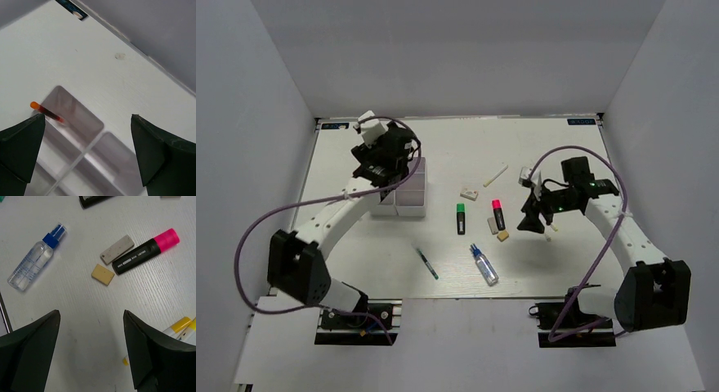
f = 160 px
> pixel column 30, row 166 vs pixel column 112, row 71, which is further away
pixel column 112, row 71
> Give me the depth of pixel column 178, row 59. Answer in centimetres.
44.4 centimeters
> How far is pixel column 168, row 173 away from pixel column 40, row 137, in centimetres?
10.3 centimeters
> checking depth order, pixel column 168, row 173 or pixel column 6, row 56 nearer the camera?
pixel column 168, row 173
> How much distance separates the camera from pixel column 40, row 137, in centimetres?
13.6 centimeters
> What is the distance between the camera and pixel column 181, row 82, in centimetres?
48.5 centimeters
